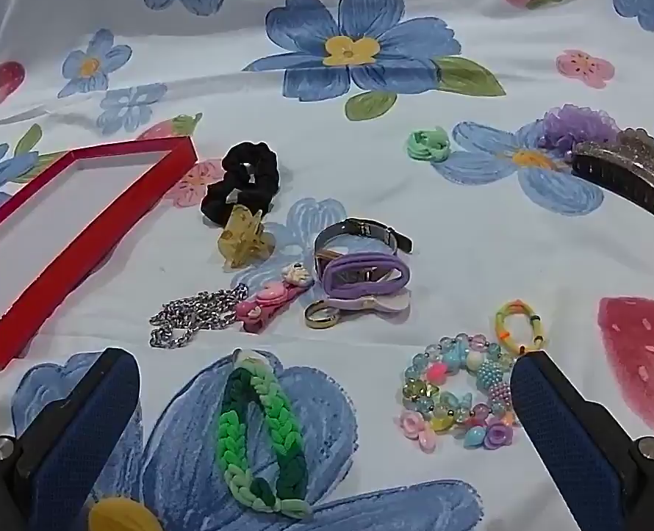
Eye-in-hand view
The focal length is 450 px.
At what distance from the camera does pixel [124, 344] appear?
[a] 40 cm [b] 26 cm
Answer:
[b] 26 cm
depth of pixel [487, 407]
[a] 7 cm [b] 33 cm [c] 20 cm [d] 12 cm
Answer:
[c] 20 cm
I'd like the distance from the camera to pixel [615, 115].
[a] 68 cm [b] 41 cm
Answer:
[b] 41 cm
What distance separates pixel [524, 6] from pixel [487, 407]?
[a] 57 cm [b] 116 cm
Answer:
[a] 57 cm
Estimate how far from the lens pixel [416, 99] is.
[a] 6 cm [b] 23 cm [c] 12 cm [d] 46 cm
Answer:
[d] 46 cm
